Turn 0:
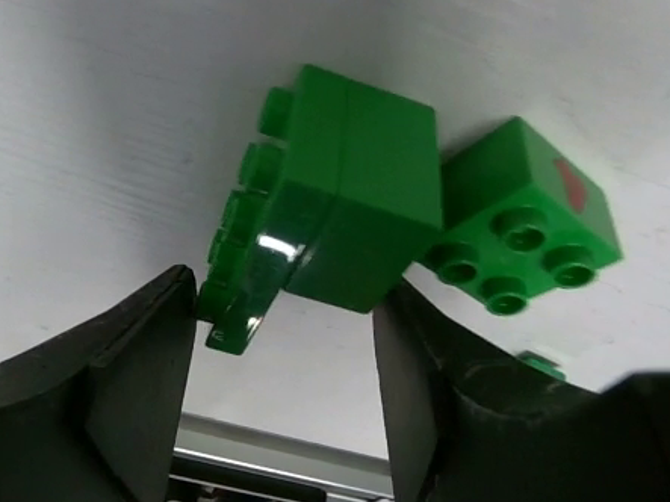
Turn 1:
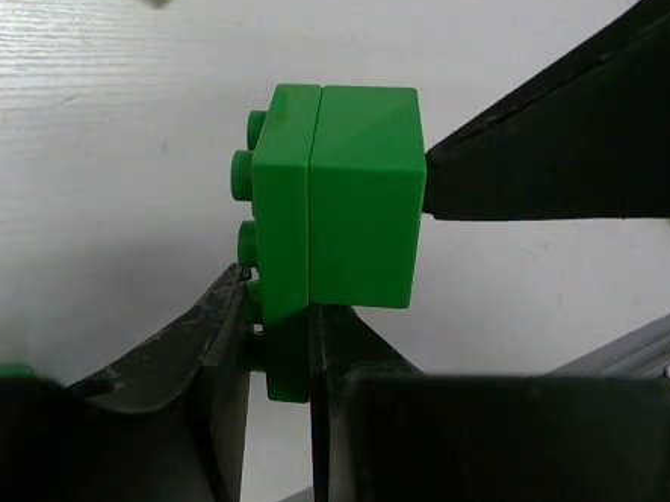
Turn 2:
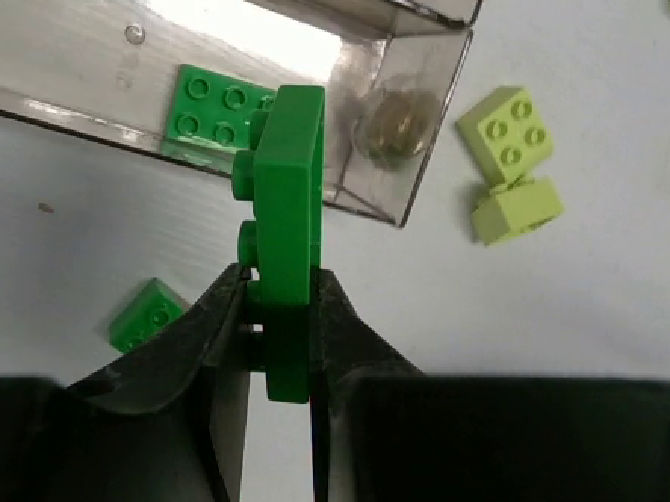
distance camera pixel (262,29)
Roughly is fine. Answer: From the lens, pixel (262,29) is about 253 mm away.
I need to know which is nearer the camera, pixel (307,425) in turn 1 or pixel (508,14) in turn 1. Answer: Comparing how far pixel (307,425) in turn 1 and pixel (508,14) in turn 1 are from the camera, the nearer is pixel (307,425) in turn 1.
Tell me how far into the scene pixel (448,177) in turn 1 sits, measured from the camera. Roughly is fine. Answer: As far as I can tell, pixel (448,177) in turn 1 is 103 mm from the camera.
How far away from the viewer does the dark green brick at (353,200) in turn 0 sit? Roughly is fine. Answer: The dark green brick at (353,200) in turn 0 is at a depth of 97 mm.
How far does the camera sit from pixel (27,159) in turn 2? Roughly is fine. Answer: The distance between the lens and pixel (27,159) in turn 2 is 237 mm.
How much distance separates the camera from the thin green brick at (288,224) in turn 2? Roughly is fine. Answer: Measured from the camera, the thin green brick at (288,224) in turn 2 is 105 mm away.
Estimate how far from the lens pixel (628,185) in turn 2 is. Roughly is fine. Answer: Pixel (628,185) in turn 2 has a depth from the camera of 351 mm.
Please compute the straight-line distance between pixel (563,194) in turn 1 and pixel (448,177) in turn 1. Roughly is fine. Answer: The distance of pixel (563,194) in turn 1 from pixel (448,177) in turn 1 is about 24 mm.
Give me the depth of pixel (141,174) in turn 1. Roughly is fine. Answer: The scene depth at pixel (141,174) in turn 1 is 276 mm.
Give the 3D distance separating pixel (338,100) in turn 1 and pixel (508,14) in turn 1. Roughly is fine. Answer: The direct distance between pixel (338,100) in turn 1 and pixel (508,14) in turn 1 works out to 380 mm.
